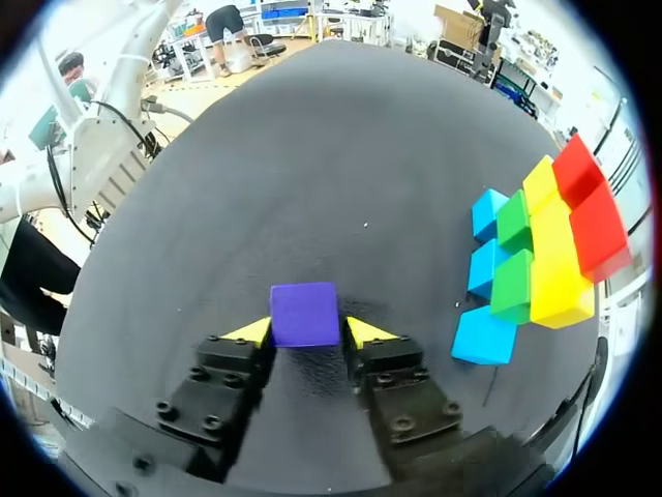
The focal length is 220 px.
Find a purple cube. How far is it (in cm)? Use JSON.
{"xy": [304, 308], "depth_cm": 8.7}
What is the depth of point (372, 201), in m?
0.154
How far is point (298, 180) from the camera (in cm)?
16.4
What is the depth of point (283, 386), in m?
0.102
